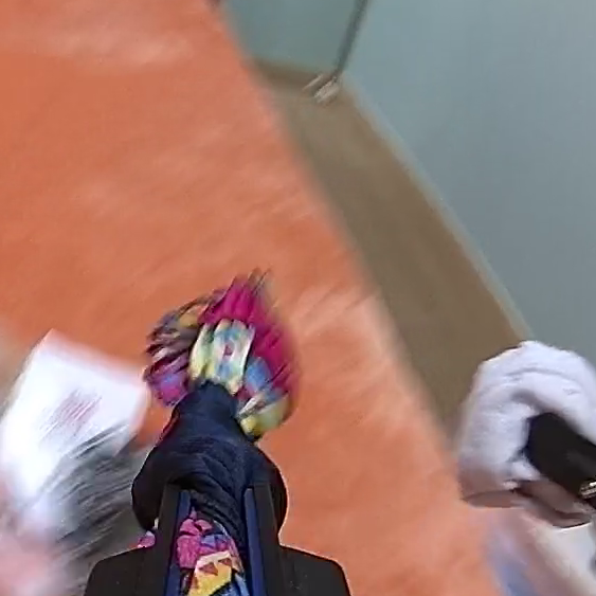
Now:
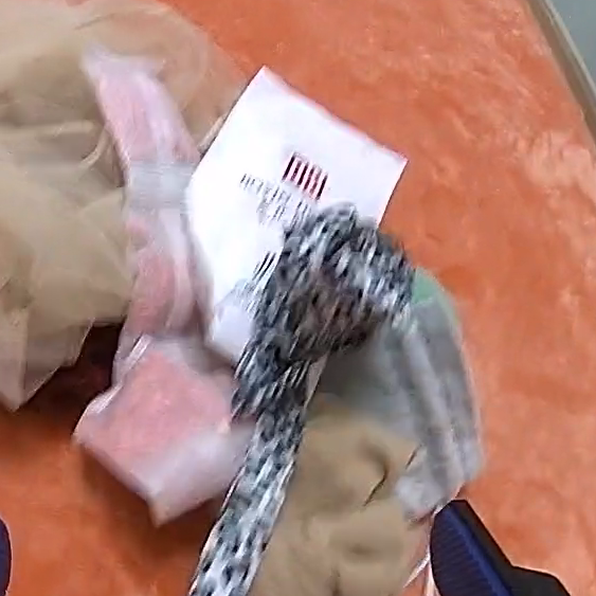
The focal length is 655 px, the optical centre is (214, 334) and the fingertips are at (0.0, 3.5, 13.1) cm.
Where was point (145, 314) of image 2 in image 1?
out of view
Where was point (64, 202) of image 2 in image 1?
out of view
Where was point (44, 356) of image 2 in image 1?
out of view
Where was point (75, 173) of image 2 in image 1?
out of view
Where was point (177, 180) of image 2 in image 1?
out of view
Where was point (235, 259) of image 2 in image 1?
[30, 478]
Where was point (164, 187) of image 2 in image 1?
out of view
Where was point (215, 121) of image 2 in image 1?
[12, 385]
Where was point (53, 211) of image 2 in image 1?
out of view
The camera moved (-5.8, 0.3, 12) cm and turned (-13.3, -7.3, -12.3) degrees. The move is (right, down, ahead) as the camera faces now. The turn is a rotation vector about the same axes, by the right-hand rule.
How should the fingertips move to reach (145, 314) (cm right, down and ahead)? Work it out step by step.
Same point in image 1: out of view, so can't triangulate
Depth ≈ 18.0 cm
Right of the camera = (x − centre x) × depth / focal length = (145 − 214) × 18.0 / 655 = -1.9 cm
Down from the camera = (y − centre y) × depth / focal length = (314 − 334) × 18.0 / 655 = -0.5 cm
From the fingertips = (right, down, depth) − fingertips = (-1.9, -0.5, 18.0) − (0.0, 3.5, 13.1) = (-1.9, -4.0, 4.9) cm
Would closing now pinch that exact spot? no
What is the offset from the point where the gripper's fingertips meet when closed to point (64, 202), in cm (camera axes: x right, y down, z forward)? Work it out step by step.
Same point in image 1: out of view, so can't triangulate
Depth ≈ 15.5 cm
Right of the camera ≈ -3.7 cm
Down from the camera ≈ -3.2 cm
From the fingertips = (right, down, depth) − fingertips = (-3.7, -3.2, 15.5) − (0.0, 3.5, 13.1) = (-3.7, -6.7, 2.4) cm
Would closing now pinch that exact spot? no
